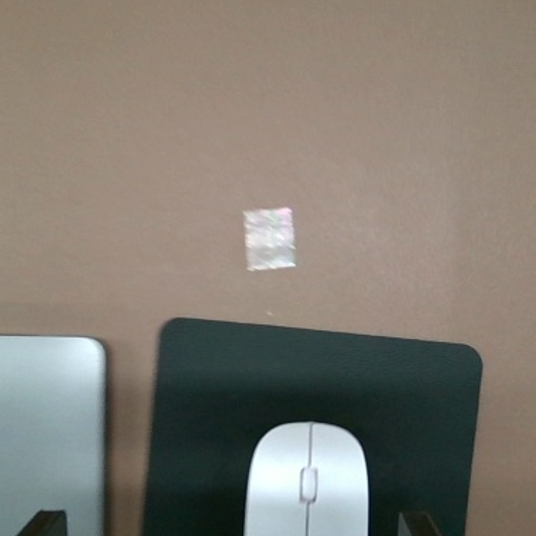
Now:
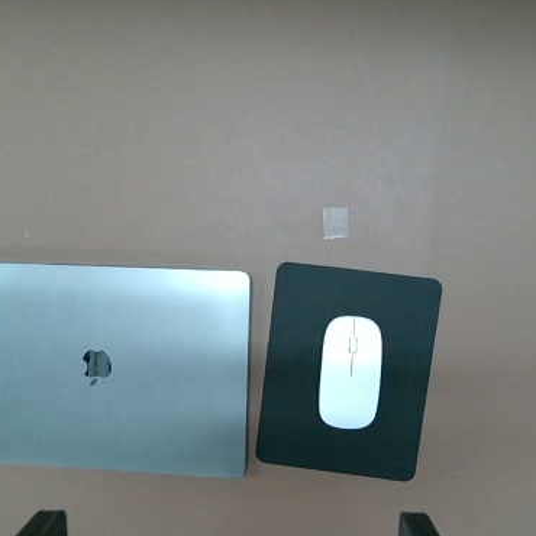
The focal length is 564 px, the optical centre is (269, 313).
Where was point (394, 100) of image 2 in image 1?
[374, 10]
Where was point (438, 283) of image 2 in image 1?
[473, 352]
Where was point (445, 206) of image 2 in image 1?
[479, 204]
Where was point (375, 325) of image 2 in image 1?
[354, 439]
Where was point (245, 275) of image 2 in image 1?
[95, 346]
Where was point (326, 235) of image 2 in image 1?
[253, 263]
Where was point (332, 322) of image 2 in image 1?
[267, 436]
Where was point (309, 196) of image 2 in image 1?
[218, 190]
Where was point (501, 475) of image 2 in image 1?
out of view
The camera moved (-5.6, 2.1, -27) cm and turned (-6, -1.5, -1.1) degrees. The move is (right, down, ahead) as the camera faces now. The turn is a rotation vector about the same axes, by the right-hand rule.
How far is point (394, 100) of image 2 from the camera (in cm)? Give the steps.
In image 1: (374, 10)
Lens distortion: small
With the camera's turn undone = (374, 10) rotated by (6, 1.5, 1.1) degrees = (404, -71)
Disparity in y = -71 − 100 = -171 px
Pixels from centre = -71 − 313 = -384 px
Depth = (focal length × move down − pixels from centre × move ahead) ÷ disparity = (564 × 2.1 − (-384) × (-27)) ÷ (-171) = (1184.4 − 10368) ÷ (-171) = -9183.6 ÷ (-171) = 53.7 cm
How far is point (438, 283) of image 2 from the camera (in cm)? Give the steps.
In image 1: (473, 352)
Lens distortion: small
With the camera's turn undone = (473, 352) rotated by (6, 1.5, 1.1) degrees = (489, 297)
Disparity in x = 489 − 438 = 51 px
Pixels from centre = 489 − 269 = 220 px
Depth = (focal length × move right − pixels from centre × move ahead) ÷ disparity = (564 × (-5.6) − 220 × (-27)) ÷ 51 = (-3158.4 − (-5940)) ÷ 51 = 2781.6 ÷ 51 = 54.5 cm
